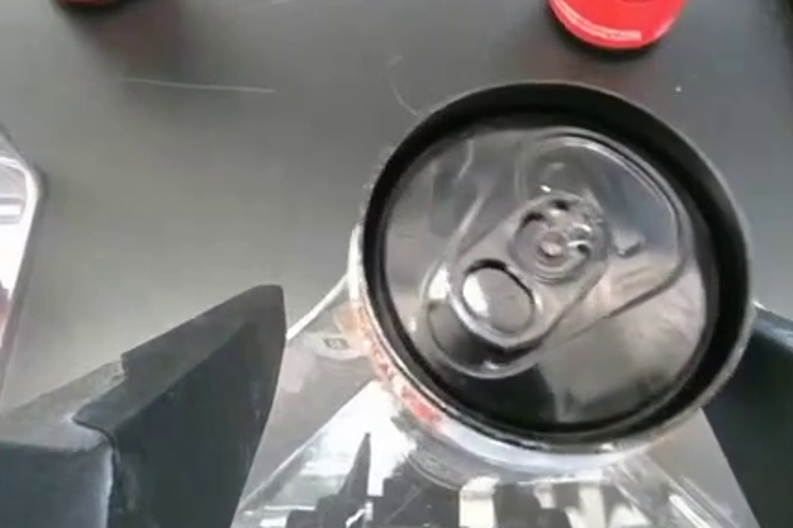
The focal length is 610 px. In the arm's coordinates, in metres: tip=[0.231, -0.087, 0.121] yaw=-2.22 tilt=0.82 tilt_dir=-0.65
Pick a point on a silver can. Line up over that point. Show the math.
Silver can: pixel (553, 286)
Where the gripper would land: (486, 309)
Gap right in the image ~ 0.006 m
Gap up in the image ~ -0.006 m, ignoring height (the point only appears above the landing spot because of the viewpoint)
Image right, in the arm's axes = (cos(yaw), sin(yaw)) = (cos(-2.22), sin(-2.22)) = (-0.605, -0.797)
Image up, in the arm's axes = (-sin(yaw), cos(yaw)) = (0.797, -0.605)
Move = gap right * image right + gap up * image up = 0.006 * (-0.605, -0.797) + (-0.006) * (0.797, -0.605) = (-0.008, -0.001) m
Target = tip + move = (0.231, -0.087) + (-0.008, -0.001) = (0.223, -0.088) m
Distance to move = sqrt((-0.008)**2 + (-0.001)**2) = 0.008 m
Lined up before the move (within 0.02 m)? 0.008 < 0.02, so yes
